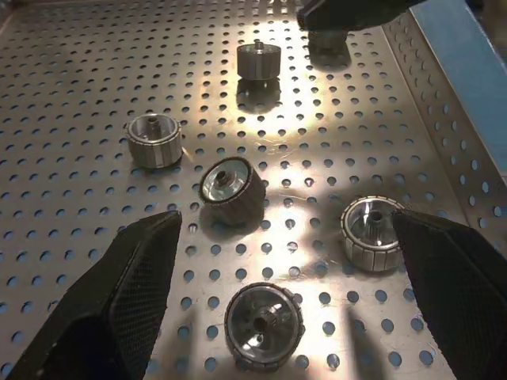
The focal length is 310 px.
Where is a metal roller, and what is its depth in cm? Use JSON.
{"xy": [154, 134], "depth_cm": 21.7}
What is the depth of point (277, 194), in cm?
20.2
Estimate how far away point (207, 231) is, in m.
0.190
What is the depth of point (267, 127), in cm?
23.5
